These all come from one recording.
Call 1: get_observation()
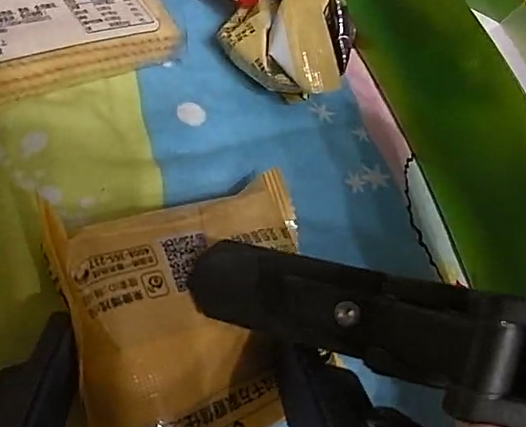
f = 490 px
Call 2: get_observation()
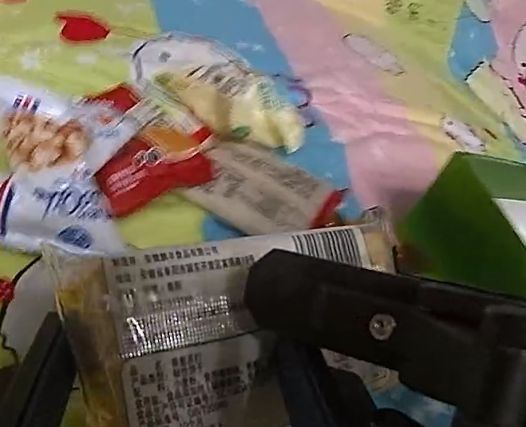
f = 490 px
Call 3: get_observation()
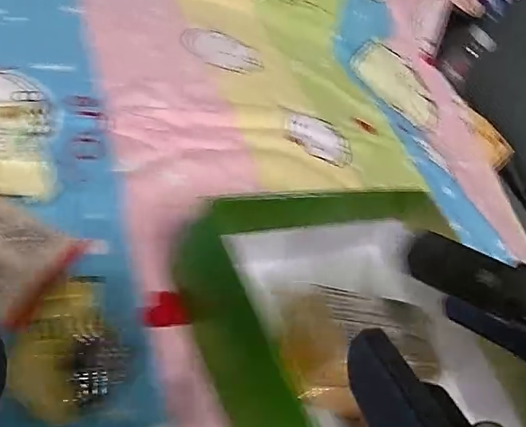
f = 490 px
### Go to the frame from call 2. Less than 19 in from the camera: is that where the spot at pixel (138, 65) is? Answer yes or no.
yes

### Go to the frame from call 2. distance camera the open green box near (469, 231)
Depth: 10.2 in.

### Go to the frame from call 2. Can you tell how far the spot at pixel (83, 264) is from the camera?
Maybe 4.1 in.

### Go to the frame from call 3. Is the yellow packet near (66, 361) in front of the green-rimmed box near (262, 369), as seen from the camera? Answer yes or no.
yes

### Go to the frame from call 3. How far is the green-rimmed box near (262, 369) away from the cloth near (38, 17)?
That's roughly 14.4 in.

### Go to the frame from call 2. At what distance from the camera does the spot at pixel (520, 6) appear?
28.6 in, roughly.

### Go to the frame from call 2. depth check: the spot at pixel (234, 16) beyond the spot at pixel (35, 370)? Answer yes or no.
yes

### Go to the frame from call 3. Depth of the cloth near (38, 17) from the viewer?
About 15.2 in.

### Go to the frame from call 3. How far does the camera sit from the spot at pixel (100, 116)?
The camera is 13.6 in from the spot at pixel (100, 116).

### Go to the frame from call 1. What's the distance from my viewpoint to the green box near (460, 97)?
Roughly 8.7 in.

